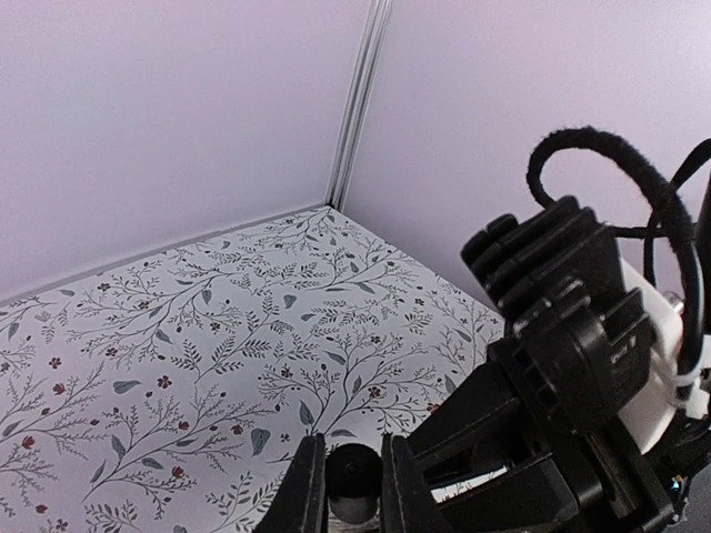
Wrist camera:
Point 317,94 has a depth from the camera of 668 millimeters.
The picture puts point 636,217 at a depth of 465 millimeters.
The real-world distance between point 218,52 and point 30,160 is approximately 305 millimeters.
The direct distance between point 323,116 and point 376,211 works out to 231 millimeters.
As the crow flies, point 549,224 to point 317,94 is 688 millimeters.
